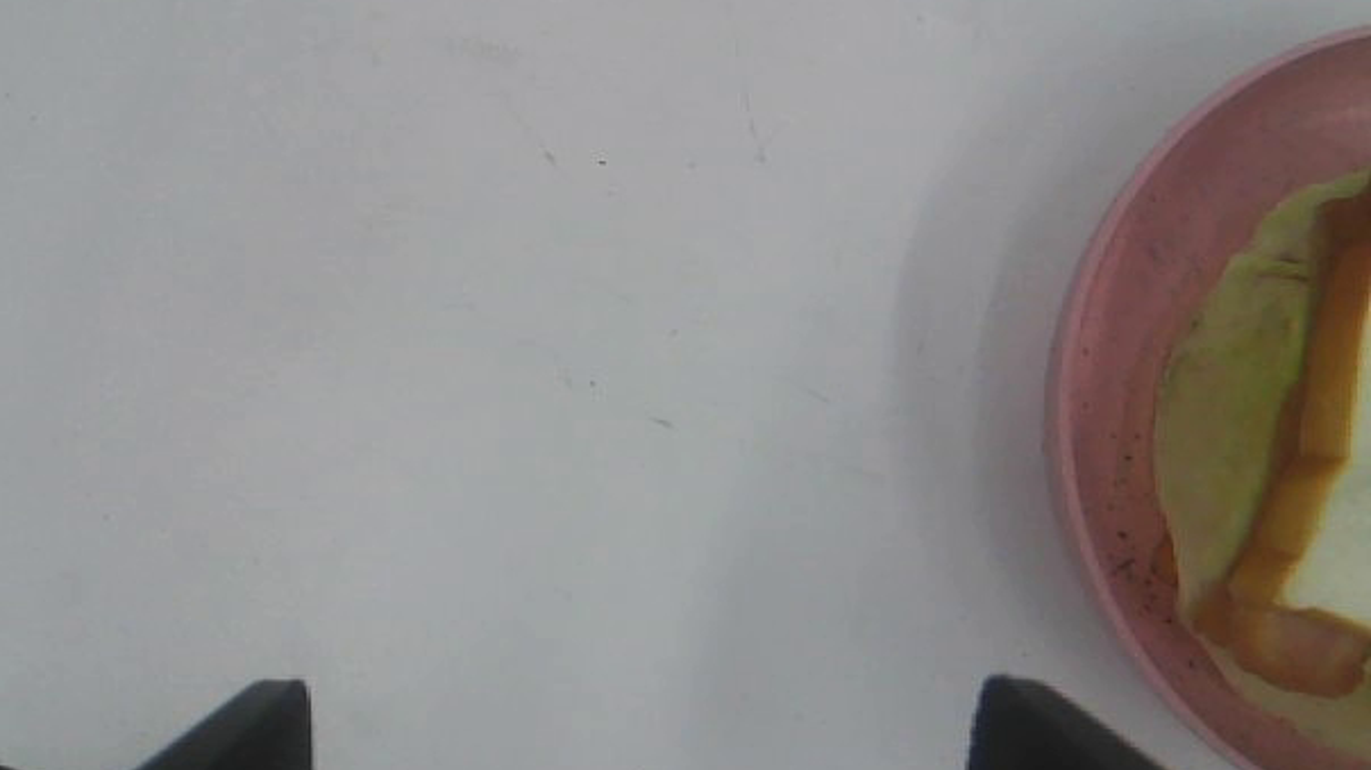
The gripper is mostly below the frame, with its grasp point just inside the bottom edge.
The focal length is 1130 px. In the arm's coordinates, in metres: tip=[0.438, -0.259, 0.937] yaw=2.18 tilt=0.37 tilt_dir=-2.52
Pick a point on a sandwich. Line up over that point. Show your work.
Sandwich: at (1281, 500)
Spot straight below the gripper: (631, 580)
Gap right in the image ≈ 0.154 m
Gap up in the image ≈ 0.024 m
Image right, in the arm's axes = (cos(yaw), sin(yaw)) = (cos(2.18), sin(2.18)) = (-0.572, 0.820)
Image up, in the arm's axes = (-sin(yaw), cos(yaw)) = (-0.820, -0.572)
Move = gap right × image right + gap up × image up = 0.154 × (-0.572, 0.820) + 0.024 × (-0.820, -0.572) = (-0.108, 0.113) m
Goal = tip + move = (0.438, -0.259) + (-0.108, 0.113) = (0.330, -0.146) m
Length of the move = √((-0.108)² + 0.113²) = 0.156 m
Lined up before moving (within 0.02 m)? 0.156 ≥ 0.02, so no
